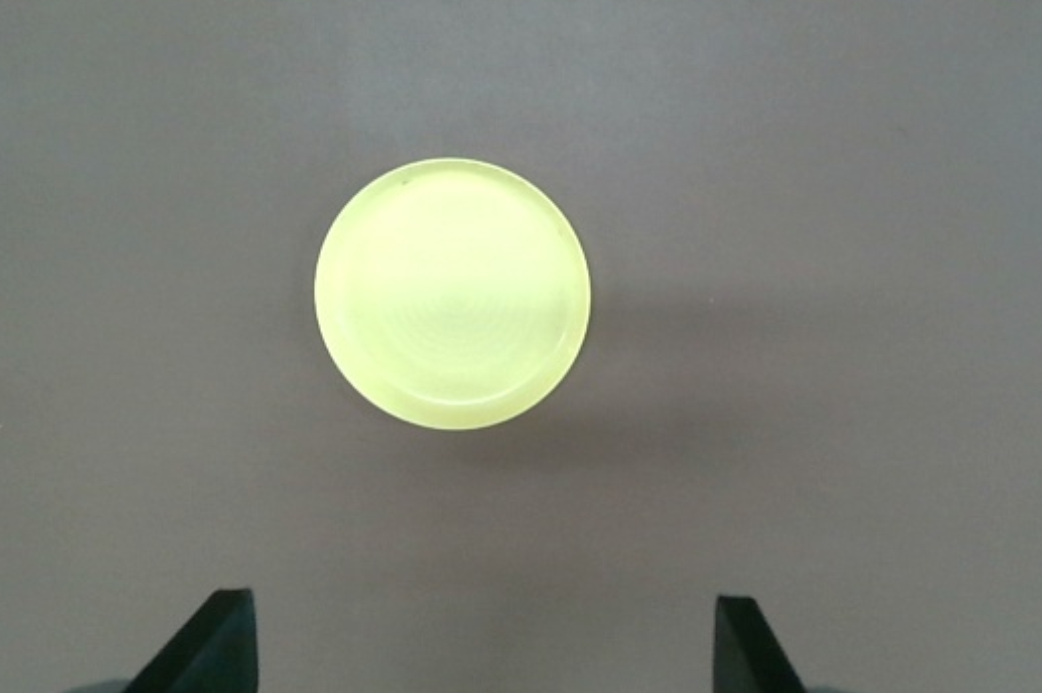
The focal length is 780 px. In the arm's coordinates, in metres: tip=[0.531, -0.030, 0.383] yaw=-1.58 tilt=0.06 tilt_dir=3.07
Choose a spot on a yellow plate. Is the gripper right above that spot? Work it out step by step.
Yellow plate: at (450, 279)
Going straight down, the gripper lands at: (524, 314)
Error right in the picture ≈ -0.050 m
Error up in the picture ≈ 0.025 m
Picture right, in the arm's axes = (cos(yaw), sin(yaw)) = (cos(-1.58), sin(-1.58)) = (-0.009, -1.000)
Picture up, in the arm's axes = (-sin(yaw), cos(yaw)) = (1.000, -0.009)
Move = error right × picture right + error up × picture up = -0.050 × (-0.009, -1.000) + 0.025 × (1.000, -0.009) = (0.025, 0.050) m
Target = tip + move = (0.531, -0.030) + (0.025, 0.050) = (0.556, 0.020) m
Distance to move = √(0.025² + 0.050²) = 0.056 m
Lined up (within 0.02 m)? 0.056 ≥ 0.02, so no
